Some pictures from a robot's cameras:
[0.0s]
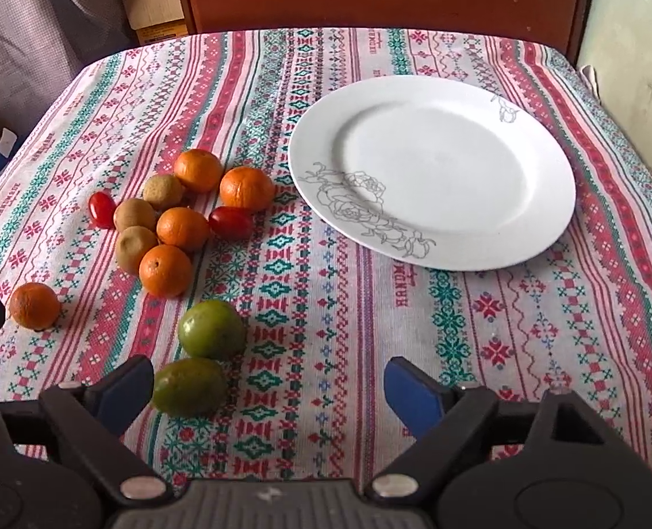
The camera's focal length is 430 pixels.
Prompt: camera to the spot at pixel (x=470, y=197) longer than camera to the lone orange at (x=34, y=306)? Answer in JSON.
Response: {"result": true}

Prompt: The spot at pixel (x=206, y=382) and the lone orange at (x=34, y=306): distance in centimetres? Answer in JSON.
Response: {"result_cm": 11.9}

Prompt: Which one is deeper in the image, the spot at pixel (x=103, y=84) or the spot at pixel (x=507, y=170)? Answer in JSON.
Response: {"result": "spot at pixel (x=103, y=84)"}

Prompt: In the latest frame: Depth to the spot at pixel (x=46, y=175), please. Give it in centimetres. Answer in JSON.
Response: {"result_cm": 30.5}

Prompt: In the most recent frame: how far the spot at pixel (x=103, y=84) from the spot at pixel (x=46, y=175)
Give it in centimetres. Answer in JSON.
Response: {"result_cm": 15.2}

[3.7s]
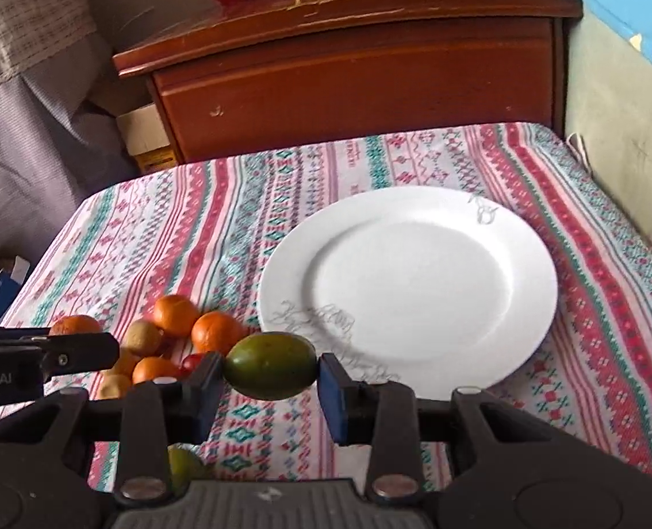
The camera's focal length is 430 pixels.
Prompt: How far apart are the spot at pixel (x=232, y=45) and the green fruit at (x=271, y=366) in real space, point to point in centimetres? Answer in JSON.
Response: {"result_cm": 35.0}

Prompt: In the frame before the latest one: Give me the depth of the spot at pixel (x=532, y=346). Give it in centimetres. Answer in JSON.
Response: {"result_cm": 20.7}

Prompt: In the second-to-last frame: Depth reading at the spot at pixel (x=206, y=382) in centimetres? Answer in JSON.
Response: {"result_cm": 18.0}

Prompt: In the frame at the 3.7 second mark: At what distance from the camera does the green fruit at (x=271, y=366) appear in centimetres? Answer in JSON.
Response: {"result_cm": 13.6}

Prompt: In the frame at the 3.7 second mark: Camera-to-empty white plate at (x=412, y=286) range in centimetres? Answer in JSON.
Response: {"result_cm": 28.9}

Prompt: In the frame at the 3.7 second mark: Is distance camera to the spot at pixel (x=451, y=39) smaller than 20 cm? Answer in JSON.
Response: {"result": false}

